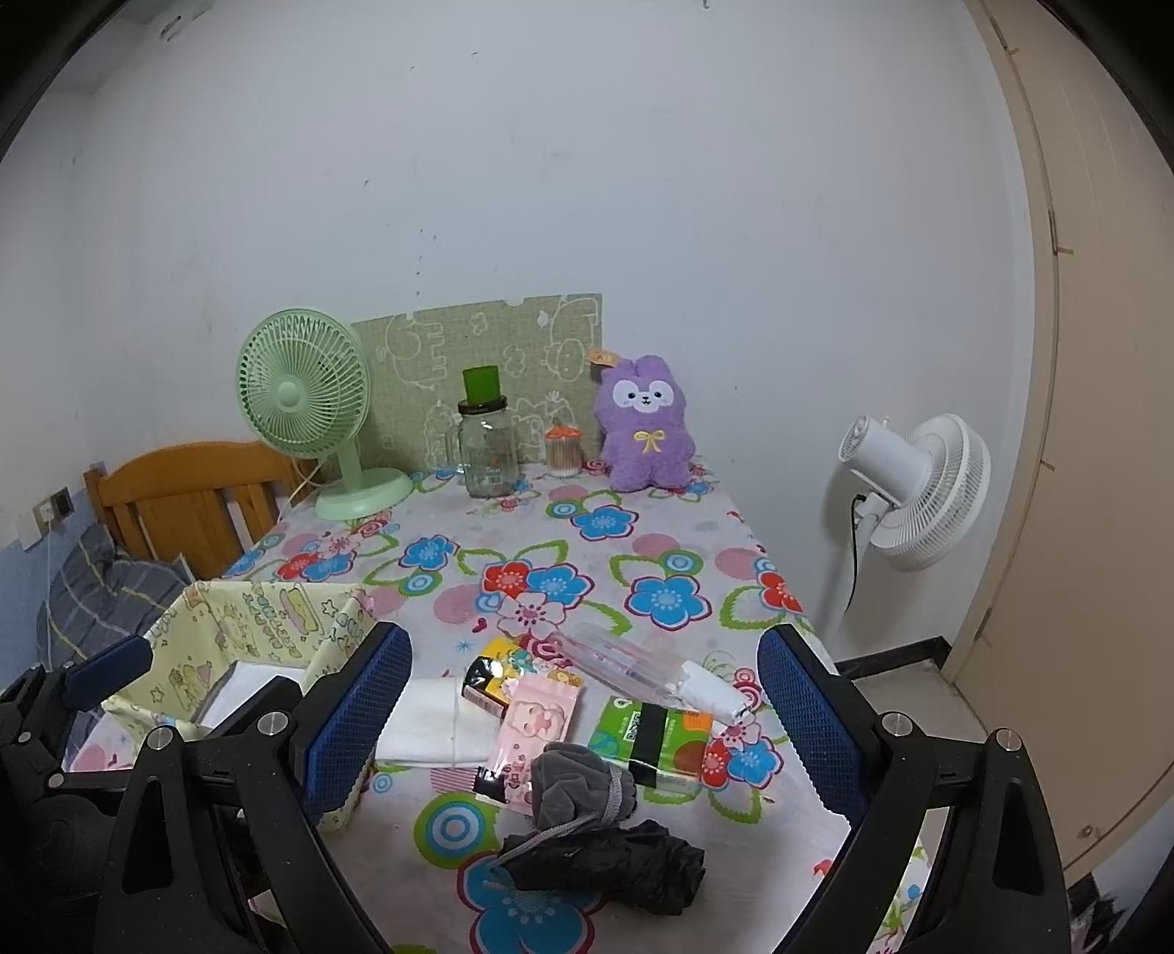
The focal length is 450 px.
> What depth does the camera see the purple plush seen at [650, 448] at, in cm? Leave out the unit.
62.7
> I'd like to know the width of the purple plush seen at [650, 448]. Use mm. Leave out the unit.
120
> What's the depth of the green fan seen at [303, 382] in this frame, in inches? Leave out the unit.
19.3
